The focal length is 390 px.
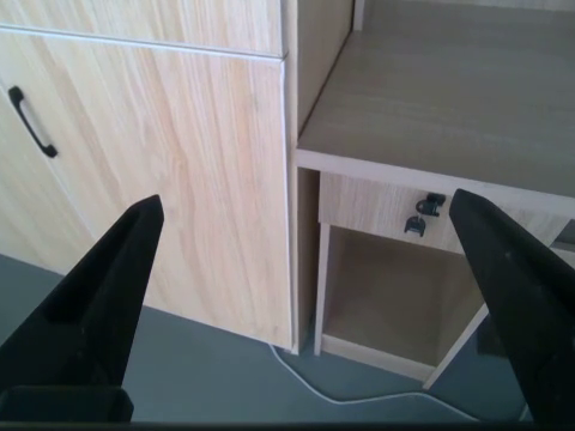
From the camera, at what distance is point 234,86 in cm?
42.1

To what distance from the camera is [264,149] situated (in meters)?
0.474

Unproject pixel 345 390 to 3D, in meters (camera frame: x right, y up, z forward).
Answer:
(0.140, -0.419, 0.931)

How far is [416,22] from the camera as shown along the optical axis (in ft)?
2.167

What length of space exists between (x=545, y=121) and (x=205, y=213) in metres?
0.467

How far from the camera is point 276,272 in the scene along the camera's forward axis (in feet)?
2.211

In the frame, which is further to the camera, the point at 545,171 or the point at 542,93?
the point at 542,93

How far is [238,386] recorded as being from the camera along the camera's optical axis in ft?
3.090

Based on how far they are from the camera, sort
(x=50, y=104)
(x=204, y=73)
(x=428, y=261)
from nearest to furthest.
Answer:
1. (x=204, y=73)
2. (x=50, y=104)
3. (x=428, y=261)

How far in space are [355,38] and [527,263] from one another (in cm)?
60.9

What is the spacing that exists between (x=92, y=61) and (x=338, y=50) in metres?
0.343

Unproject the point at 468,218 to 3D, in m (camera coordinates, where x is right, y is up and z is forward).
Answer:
(0.056, -0.001, 0.122)

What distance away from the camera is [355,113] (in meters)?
0.505

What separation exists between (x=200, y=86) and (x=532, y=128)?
39.3cm

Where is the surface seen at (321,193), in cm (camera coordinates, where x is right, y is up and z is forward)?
(4.5, 2.8, 51.7)

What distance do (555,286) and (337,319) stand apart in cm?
86.2

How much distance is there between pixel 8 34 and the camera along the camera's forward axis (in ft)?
1.487

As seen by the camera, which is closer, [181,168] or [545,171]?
[545,171]

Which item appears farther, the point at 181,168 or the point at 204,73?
the point at 181,168

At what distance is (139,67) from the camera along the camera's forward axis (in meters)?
0.436

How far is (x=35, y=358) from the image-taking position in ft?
0.238

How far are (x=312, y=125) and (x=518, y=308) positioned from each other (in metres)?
0.418

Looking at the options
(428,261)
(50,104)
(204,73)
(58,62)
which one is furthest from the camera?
(428,261)
